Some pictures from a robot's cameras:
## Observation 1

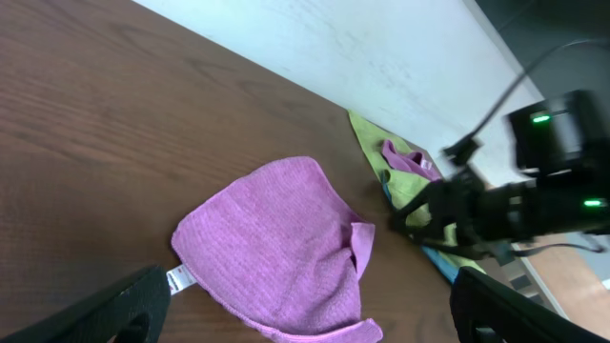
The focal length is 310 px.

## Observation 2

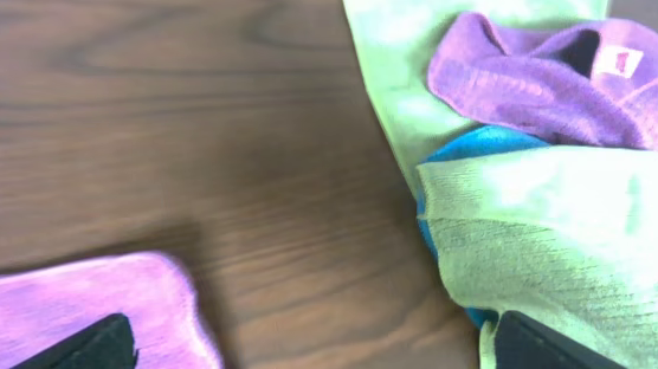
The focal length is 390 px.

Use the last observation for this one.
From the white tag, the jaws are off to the left as seen in the photo.
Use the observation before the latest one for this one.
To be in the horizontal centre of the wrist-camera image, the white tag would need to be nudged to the right.
